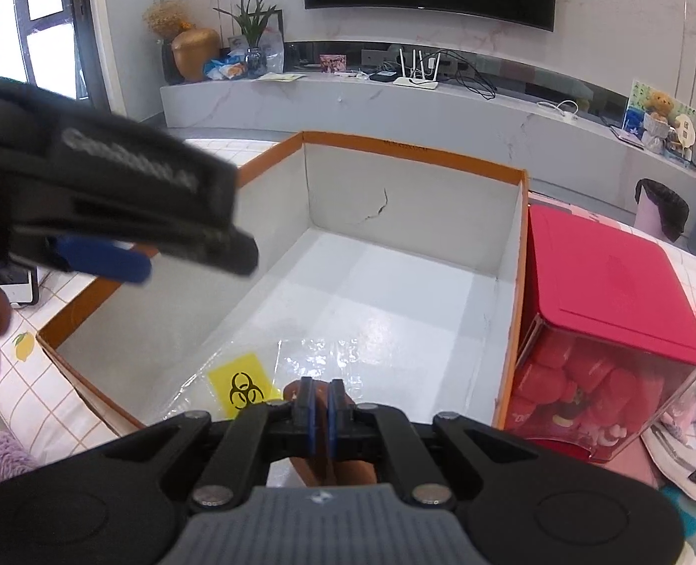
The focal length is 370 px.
Operator: The red lid is how far from the camera (inches)?
Robot: 7 in
Operator: Now determine: point (x=313, y=351) or point (x=523, y=393), which is farther from the camera?
Robot: Point (x=313, y=351)
Operator: How distant is the yellow biohazard label at (x=241, y=384) from point (x=521, y=350) (inches)?
Robot: 7 in
